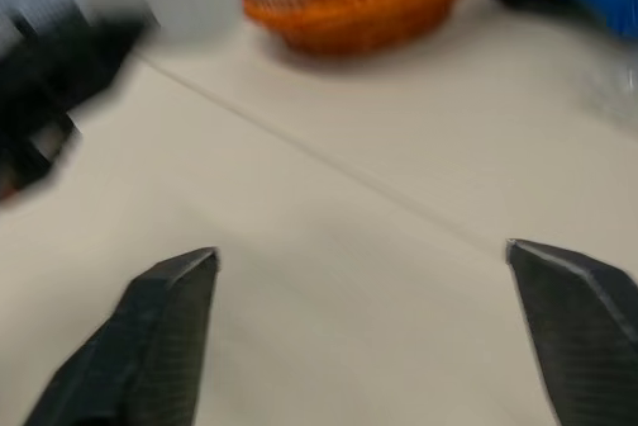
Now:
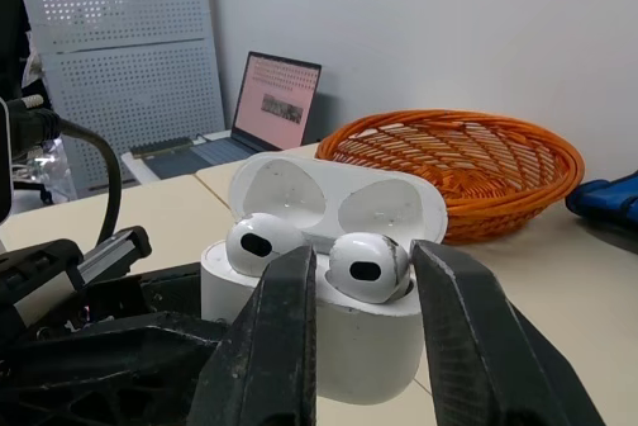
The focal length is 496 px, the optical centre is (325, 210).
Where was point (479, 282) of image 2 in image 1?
on the gripper
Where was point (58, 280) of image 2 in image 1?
moved
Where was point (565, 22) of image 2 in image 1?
out of view
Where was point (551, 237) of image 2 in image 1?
[474, 27]
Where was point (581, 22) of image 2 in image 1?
out of view
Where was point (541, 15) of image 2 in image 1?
out of view
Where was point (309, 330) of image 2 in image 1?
on the gripper
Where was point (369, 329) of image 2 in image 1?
moved
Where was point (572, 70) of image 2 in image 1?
out of view
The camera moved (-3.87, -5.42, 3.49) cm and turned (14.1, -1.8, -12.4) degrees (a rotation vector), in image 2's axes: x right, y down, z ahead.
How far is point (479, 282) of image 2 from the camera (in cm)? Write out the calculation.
In image 1: it moves with the camera, so can't triangulate
Estimated depth ~ 7.6 cm
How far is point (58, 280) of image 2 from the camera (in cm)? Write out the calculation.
In image 1: it moved, so can't triangulate
Estimated depth ~ 14.1 cm
